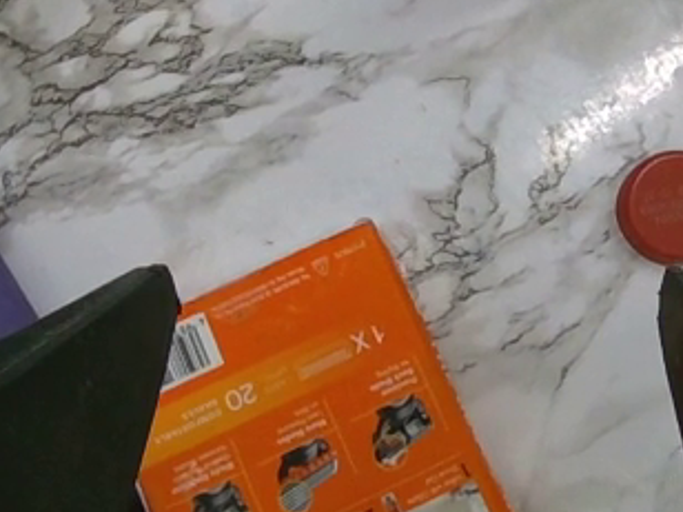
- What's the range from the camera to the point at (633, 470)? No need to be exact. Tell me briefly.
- Maybe 29 centimeters.
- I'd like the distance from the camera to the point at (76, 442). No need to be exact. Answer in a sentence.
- It's roughly 12 centimeters from the lens.
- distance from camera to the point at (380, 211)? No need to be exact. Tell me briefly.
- Close to 31 centimeters.
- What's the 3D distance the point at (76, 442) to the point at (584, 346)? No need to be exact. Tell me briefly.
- 21 centimeters
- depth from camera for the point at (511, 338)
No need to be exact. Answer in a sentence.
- It's 30 centimeters away.
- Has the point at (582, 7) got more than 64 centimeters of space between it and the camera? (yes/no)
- No.
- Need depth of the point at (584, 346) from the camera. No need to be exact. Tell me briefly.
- Looks like 30 centimeters.
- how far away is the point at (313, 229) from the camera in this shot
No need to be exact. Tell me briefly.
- About 31 centimeters.
